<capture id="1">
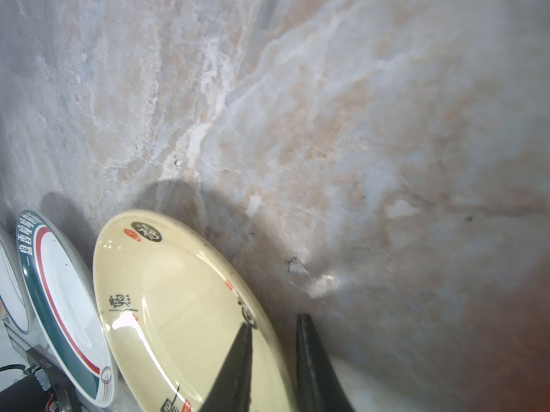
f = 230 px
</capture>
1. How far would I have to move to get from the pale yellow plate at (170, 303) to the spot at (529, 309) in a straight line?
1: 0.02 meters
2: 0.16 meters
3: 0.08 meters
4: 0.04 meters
2
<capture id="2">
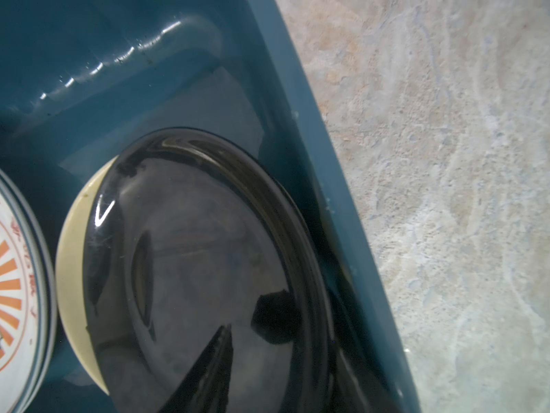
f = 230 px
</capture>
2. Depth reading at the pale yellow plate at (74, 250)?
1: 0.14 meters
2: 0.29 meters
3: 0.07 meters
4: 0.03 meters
1
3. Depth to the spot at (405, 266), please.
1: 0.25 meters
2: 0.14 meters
2
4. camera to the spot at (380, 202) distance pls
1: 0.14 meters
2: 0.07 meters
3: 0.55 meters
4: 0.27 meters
1
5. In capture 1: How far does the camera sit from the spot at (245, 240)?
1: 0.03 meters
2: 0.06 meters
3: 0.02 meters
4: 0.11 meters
4
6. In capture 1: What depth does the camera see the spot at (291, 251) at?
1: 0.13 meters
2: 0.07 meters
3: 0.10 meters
3
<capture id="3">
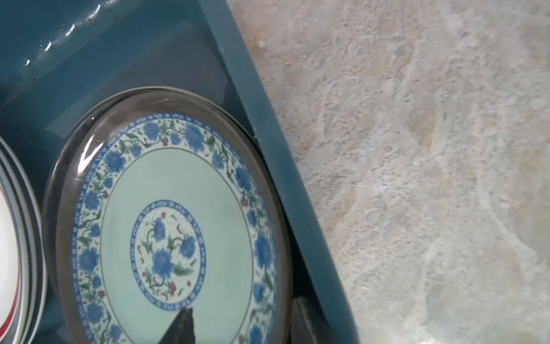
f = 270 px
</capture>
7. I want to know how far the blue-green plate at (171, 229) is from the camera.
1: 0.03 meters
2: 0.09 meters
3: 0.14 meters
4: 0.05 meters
3
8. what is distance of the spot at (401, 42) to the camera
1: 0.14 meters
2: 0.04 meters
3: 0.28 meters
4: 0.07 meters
1
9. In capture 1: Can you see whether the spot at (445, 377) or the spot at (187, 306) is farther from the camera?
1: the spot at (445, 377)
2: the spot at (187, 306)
2
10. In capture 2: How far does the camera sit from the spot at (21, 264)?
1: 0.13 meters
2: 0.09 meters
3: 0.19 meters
1
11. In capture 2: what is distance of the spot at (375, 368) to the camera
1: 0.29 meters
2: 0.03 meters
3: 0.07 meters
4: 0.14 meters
3
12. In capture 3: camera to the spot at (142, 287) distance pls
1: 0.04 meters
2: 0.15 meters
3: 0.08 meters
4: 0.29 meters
2
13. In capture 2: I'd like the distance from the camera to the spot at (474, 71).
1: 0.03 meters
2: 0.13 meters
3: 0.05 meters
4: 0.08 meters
2
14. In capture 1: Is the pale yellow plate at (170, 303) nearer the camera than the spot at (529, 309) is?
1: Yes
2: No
2
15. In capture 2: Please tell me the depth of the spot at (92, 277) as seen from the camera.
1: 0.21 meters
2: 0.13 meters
2
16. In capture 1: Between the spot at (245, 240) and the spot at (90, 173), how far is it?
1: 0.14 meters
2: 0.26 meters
1
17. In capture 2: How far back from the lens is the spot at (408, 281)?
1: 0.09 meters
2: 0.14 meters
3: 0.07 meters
2
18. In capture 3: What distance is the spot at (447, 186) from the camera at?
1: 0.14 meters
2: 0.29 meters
1
